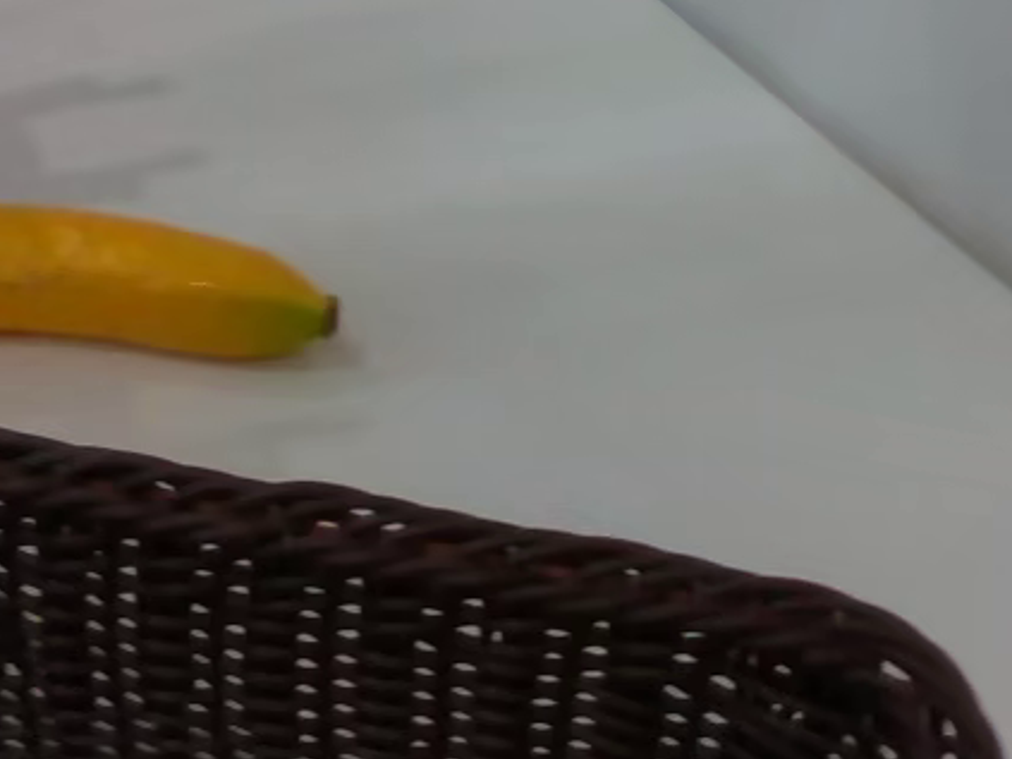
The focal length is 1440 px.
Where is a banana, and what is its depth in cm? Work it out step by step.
Location: (61, 281)
Opposite edges: (91, 341), (92, 212)
Span in pixels = √((92 − 91)² + (341 − 212)²) = 129 px
Physical span ≈ 4.1 cm
Depth = focal length × physical span / span in pixels = 1440 × 4.1 / 129 = 45.8 cm
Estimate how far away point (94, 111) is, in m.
0.585
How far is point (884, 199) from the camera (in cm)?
55.1
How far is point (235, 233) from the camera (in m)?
0.520
